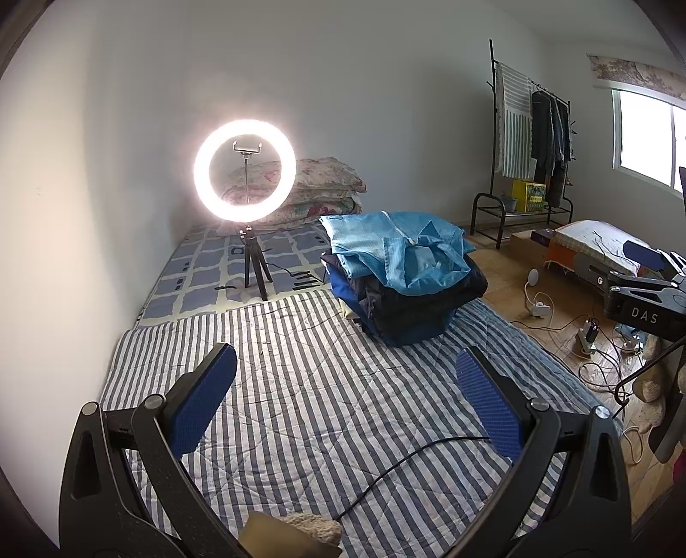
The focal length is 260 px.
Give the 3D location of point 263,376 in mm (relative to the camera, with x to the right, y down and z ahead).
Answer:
(-152, 190, 448)

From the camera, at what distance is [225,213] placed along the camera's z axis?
603 mm

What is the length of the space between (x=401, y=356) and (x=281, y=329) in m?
0.274

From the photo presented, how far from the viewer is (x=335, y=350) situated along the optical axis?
20.53 inches

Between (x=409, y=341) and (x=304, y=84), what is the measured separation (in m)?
1.560

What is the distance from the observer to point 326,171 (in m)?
1.210

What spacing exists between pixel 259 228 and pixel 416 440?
1.086 m

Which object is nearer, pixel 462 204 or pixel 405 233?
pixel 405 233

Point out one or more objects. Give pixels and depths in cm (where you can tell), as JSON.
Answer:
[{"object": "light blue zip garment", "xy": [399, 248], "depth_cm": 52.6}, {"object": "lit ring light", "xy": [245, 169]}, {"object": "black cable", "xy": [395, 466]}, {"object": "striped mattress", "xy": [317, 395], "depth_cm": 41.4}]

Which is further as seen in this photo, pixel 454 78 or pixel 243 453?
pixel 454 78

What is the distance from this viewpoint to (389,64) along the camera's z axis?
139.5 cm

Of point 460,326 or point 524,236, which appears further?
point 524,236

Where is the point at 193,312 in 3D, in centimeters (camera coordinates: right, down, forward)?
(-42.2, 10.8, 64.5)

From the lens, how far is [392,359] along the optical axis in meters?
0.494

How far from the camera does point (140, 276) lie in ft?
2.326

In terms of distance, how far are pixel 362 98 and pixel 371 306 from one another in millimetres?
1553

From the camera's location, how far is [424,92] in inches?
61.72

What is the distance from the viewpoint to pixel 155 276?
0.833 metres
